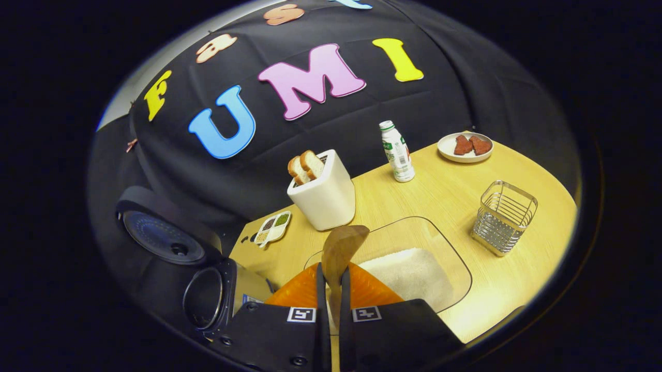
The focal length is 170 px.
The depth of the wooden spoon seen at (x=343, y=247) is 0.103 m.
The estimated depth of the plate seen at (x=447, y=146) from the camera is 0.478 m.
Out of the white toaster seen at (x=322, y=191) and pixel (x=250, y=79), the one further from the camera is pixel (x=250, y=79).
